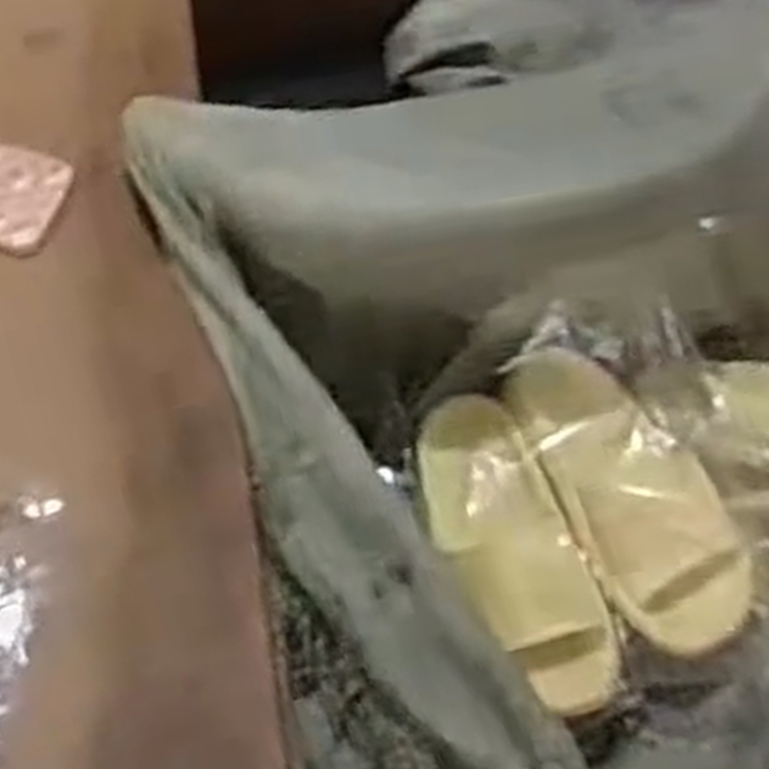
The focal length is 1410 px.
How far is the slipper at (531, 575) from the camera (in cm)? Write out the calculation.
Edge pixels: (438, 406), (592, 713)
Physical span parallel to the image plane: about 24.4 cm
Span in the image = sqrt((592 - 438)^2 + (713 - 406)^2) = 343 px
Distance from the camera = focal length * physical span / span in the image = 1410 * 24.4 / 343 = 100.3 cm
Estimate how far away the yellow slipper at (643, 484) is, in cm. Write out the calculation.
Edge pixels: (544, 349), (713, 651)
Physical span parallel to the image plane: about 24.6 cm
Span in the image = sqrt((713 - 544)^2 + (651 - 349)^2) = 346 px
Distance from the camera = focal length * physical span / span in the image = 1410 * 24.6 / 346 = 100.2 cm
